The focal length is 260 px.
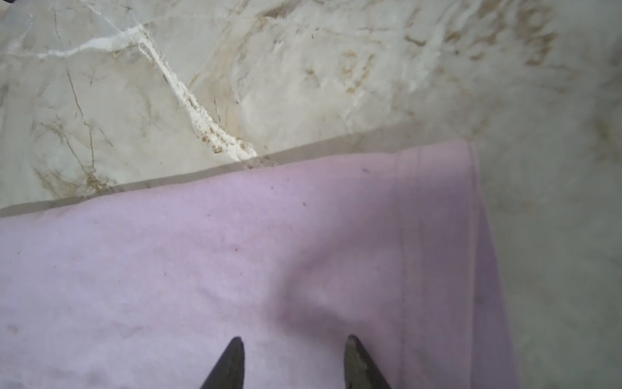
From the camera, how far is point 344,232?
4.02 inches

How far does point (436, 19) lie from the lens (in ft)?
0.338

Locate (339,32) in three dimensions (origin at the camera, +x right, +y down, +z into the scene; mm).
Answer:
(12, -67, 117)

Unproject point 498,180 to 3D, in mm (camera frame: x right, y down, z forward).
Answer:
(62, -4, 90)

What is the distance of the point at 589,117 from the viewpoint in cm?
8.4

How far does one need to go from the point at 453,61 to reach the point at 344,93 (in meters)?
0.040

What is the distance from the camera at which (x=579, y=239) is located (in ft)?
0.267

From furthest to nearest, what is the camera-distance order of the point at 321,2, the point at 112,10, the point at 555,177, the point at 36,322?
the point at 112,10, the point at 36,322, the point at 321,2, the point at 555,177

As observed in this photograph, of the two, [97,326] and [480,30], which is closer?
[480,30]

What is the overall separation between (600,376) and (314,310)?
0.276ft

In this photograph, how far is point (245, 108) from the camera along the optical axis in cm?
13.1

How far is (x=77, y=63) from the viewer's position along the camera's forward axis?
19.4cm

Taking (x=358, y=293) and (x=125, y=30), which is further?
(x=125, y=30)

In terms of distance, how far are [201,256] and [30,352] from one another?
156 millimetres

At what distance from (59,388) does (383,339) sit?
7.69 inches

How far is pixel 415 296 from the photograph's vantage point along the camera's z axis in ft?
0.305

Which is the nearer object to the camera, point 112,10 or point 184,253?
point 184,253

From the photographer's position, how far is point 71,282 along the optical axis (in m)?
0.153

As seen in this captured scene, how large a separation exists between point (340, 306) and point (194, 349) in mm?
73

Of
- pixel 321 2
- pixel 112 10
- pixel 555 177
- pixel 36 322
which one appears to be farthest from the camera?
pixel 112 10

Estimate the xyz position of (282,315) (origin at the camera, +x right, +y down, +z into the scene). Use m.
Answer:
(-0.012, 0.048, 0.108)

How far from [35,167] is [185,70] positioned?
172 millimetres

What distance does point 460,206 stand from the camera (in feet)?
0.301
